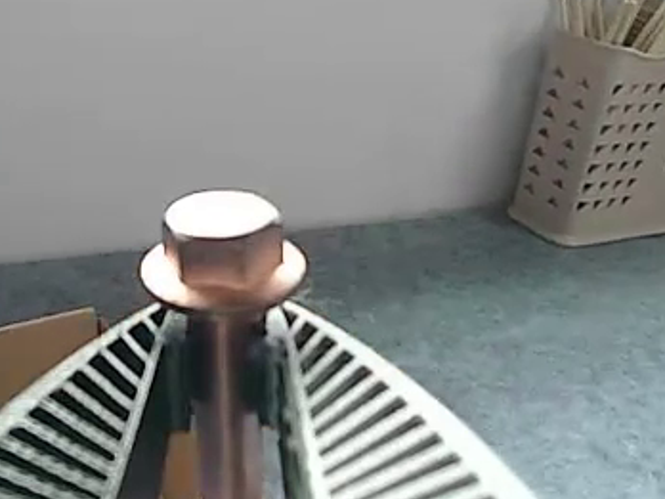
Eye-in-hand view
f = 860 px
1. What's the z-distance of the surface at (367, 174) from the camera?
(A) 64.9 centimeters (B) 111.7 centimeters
(A)
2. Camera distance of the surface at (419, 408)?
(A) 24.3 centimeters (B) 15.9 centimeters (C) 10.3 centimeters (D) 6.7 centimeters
(C)
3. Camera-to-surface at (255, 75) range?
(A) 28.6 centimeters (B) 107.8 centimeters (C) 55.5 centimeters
(C)
